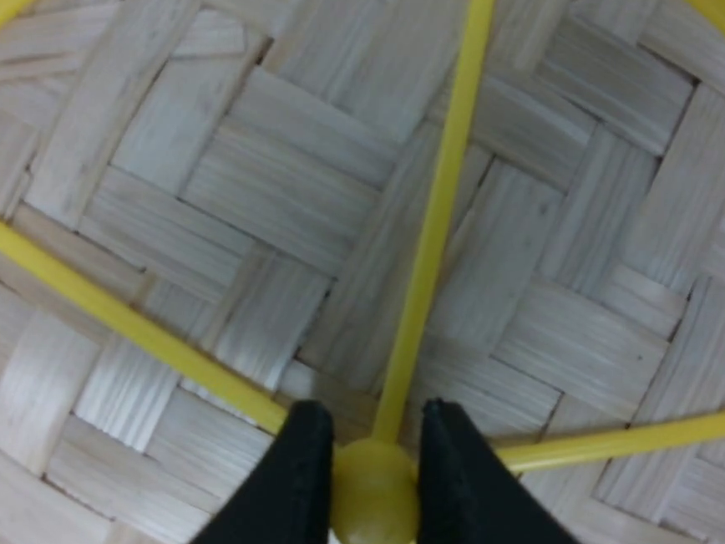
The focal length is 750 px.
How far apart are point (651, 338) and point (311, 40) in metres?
0.073

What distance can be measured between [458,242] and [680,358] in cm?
4.2

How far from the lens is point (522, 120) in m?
0.124

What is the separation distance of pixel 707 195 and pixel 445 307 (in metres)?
0.049

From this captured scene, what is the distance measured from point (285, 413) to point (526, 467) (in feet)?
0.130

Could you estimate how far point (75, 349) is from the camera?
0.385 feet

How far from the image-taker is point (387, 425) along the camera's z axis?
118 millimetres

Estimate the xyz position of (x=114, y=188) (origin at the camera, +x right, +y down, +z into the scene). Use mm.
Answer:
(-39, -13, 120)

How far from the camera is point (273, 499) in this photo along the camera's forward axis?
0.283 feet

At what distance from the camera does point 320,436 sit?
0.102 metres

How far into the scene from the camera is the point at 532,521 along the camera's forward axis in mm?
82

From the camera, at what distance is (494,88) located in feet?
0.404

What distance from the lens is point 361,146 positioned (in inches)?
4.81

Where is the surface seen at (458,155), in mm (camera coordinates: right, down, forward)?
(16, -19, 124)

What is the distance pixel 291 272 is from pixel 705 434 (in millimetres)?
74

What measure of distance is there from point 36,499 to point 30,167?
5.3cm

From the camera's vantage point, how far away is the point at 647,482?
12.5 cm

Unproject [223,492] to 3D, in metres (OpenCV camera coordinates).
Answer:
(-0.022, 0.035, 0.118)
